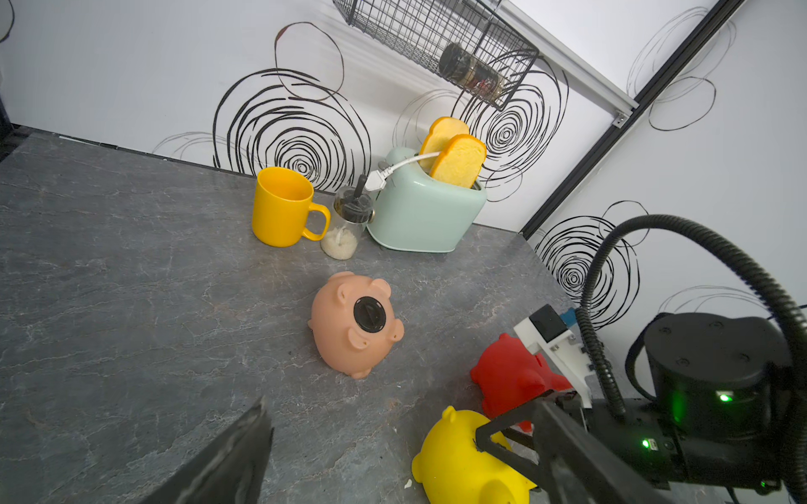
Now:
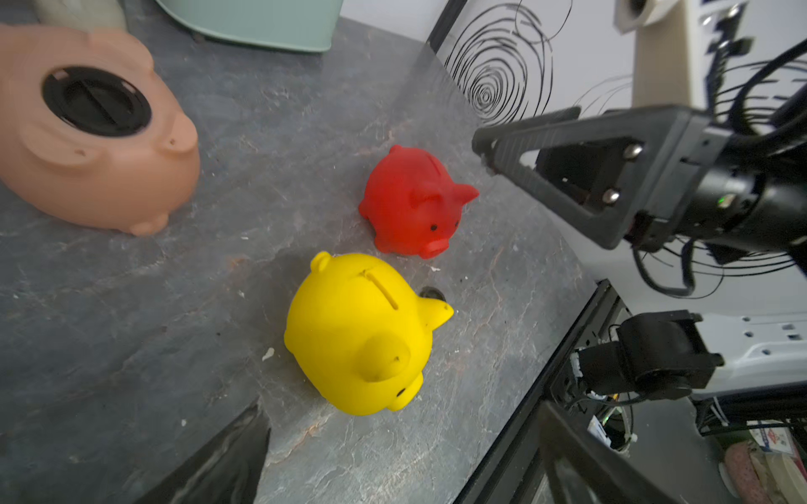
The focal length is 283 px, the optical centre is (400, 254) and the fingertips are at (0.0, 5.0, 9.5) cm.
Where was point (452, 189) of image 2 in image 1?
[550, 379]
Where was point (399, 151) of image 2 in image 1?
[507, 339]
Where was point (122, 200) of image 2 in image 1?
[363, 363]
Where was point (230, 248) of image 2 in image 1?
[390, 393]
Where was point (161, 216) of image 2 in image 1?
[368, 369]
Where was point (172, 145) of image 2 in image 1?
[394, 338]
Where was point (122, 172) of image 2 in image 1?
[371, 350]
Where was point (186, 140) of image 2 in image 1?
[400, 336]
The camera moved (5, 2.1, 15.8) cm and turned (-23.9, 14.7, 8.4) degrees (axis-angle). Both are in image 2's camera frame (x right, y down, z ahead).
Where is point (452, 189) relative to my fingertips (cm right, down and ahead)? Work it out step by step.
Same point in image 1: (550, 379)
Lens distortion: small, but non-square pixels can throw off triangulation
Estimated depth ≈ 29.2 cm
Right of the camera ≈ 5.3 cm
Down from the camera ≈ -6.3 cm
Offset = (right, down, depth) - fingertips = (5.3, -6.3, 29.2) - (0.0, 5.0, 9.5) = (5.3, -11.3, 19.7) cm
Between the fingers? no
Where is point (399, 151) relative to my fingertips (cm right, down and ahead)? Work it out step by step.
Same point in image 1: (507, 339)
Lens distortion: small, but non-square pixels can throw off triangulation
Estimated depth ≈ 31.3 cm
Right of the camera ≈ -0.2 cm
Down from the camera ≈ -10.7 cm
Offset = (right, down, depth) - fingertips = (-0.2, -10.7, 31.3) - (0.0, 5.0, 9.5) = (-0.2, -15.7, 21.8) cm
Between the fingers? no
